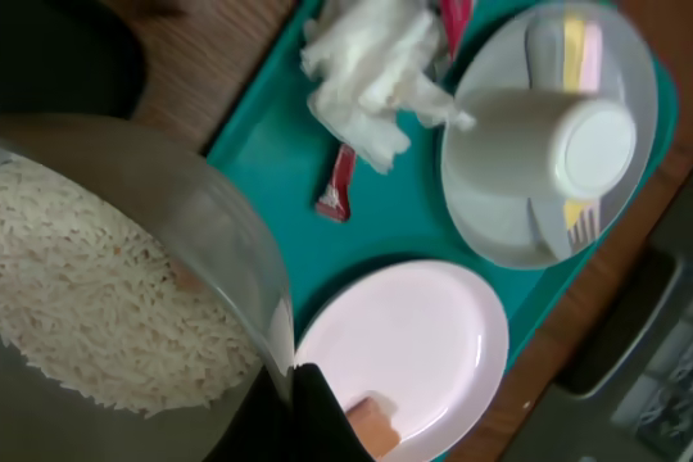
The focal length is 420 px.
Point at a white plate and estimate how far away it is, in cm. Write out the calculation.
Pixel: (404, 342)
Opposite edges: (366, 395), (488, 287)
Apparent size = √((488 - 366)² + (395 - 287)²) = 163 px
Actual size ≈ 12.8 cm
Depth = focal length · actual size / apparent size = 420 · 12.8 / 163 = 33.0 cm
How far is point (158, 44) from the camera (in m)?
0.233
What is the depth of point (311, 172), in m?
0.273
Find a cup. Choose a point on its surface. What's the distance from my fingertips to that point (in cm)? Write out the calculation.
Where the fingertips would meet: pixel (285, 379), depth ≈ 9.5 cm
Cup: pixel (547, 146), depth ≈ 21.7 cm
Forward = object depth - fingertip depth = 21.7 - 9.5 = 12.2 cm
Right of the fingertips ≈ 13.6 cm
Down from the fingertips ≈ -7.9 cm
Total distance = √(forward² + right² + down²) = √(12.2² + 13.6² + (-7.9)²) = 19.9 cm
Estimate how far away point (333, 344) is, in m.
0.310
